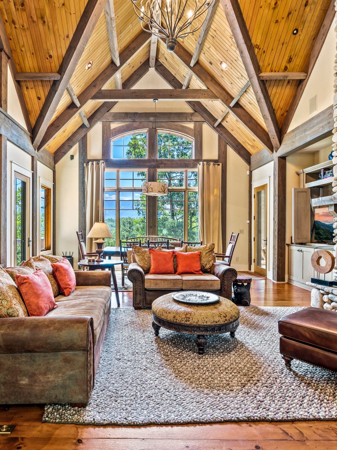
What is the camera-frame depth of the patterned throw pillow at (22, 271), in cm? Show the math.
Opposite edges: (7, 273), (32, 264)
True size across the view ~ 22.9 cm
Apparent size = sqrt((32 - 7)**2 + (273 - 264)**2) = 27 px
Focal length ~ 300 px
Depth = focal length * true size / apparent size = 300 * 22.9 / 27 = 254.4 cm
